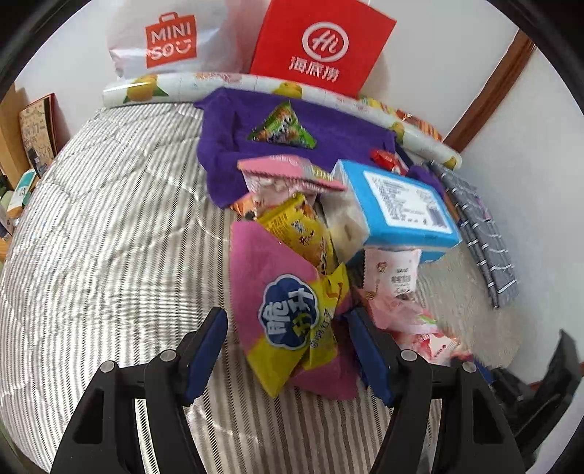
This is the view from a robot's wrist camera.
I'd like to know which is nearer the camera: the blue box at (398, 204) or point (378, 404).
Point (378, 404) is closer.
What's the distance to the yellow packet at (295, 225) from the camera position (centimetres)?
It's about 14.7 cm away.
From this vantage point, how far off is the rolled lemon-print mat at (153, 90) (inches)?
Somewhere near 9.4 in.
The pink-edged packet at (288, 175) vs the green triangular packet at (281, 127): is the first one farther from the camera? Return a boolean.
False
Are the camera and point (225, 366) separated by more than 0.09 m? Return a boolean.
True
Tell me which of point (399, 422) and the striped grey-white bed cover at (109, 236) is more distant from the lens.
The striped grey-white bed cover at (109, 236), it's more distant.
